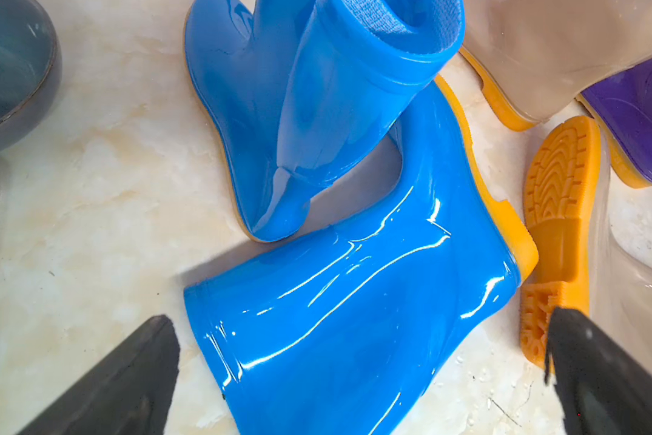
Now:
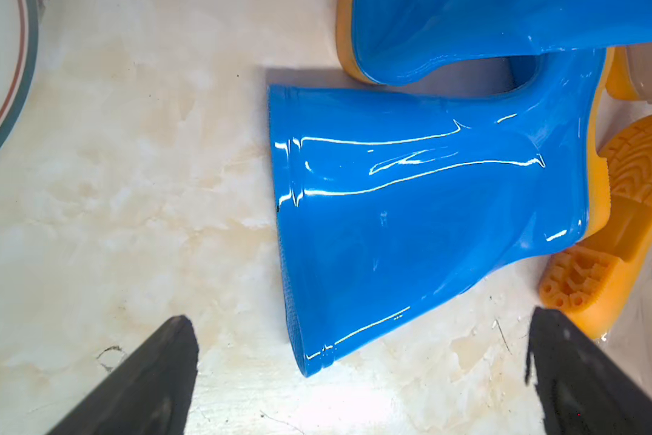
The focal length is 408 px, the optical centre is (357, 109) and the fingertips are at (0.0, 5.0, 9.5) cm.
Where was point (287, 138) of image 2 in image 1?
[209, 329]
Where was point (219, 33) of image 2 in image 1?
[132, 265]
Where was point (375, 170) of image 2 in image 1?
[299, 317]
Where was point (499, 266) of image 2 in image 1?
[455, 344]
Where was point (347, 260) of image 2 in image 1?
[301, 412]
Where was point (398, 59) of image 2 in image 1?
[277, 214]
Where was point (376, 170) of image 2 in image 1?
[299, 316]
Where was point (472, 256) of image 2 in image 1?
[420, 348]
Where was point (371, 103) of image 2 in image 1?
[272, 262]
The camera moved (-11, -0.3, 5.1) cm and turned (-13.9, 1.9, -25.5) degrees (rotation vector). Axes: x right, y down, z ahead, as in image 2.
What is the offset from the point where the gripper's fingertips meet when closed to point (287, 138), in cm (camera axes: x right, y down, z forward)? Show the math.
Same point in image 1: (209, 329)
Lens distortion: small
Without the rotation = (209, 329) rotated by (13.9, -1.9, 25.5) degrees = (150, 139)
Parallax in x = 150 - 287 = -137 px
Pixels from centre = 150 - 357 = -207 px
Depth = (focal length × move right - pixels from centre × move ahead) / parallax = (408 × (-11) - (-207) × 5.1) / (-137) = (-4488 - (-1055.7)) / (-137) = -3432.3 / (-137) = 25.1 cm
Right of the camera = (x - centre x) × depth / focal length = (287 - 357) × 25.1 / 408 = -4.3 cm
Down from the camera = (y - centre y) × depth / focal length = (138 - 109) × 25.1 / 408 = 1.8 cm
From the fingertips = (right, down, depth) - fingertips = (-4.3, 1.8, 25.1) - (0.0, 5.0, 9.5) = (-4.3, -3.2, 15.6) cm
Between the fingers? no
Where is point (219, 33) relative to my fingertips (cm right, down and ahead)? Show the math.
Same point in image 1: (132, 265)
Lens distortion: small
Without the rotation = (132, 265) rotated by (13.9, -1.9, 25.5) degrees = (98, 53)
Parallax in x = 98 - 219 = -121 px
Pixels from centre = 98 - 357 = -259 px
Depth = (focal length × move right - pixels from centre × move ahead) / parallax = (408 × (-11) - (-259) × 5.1) / (-121) = (-4488 - (-1320.9)) / (-121) = -3167.1 / (-121) = 26.2 cm
Right of the camera ≈ -8.9 cm
Down from the camera ≈ -4.6 cm
From the fingertips = (right, down, depth) - fingertips = (-8.9, -4.6, 26.2) - (0.0, 5.0, 9.5) = (-8.9, -9.6, 16.7) cm
Between the fingers? no
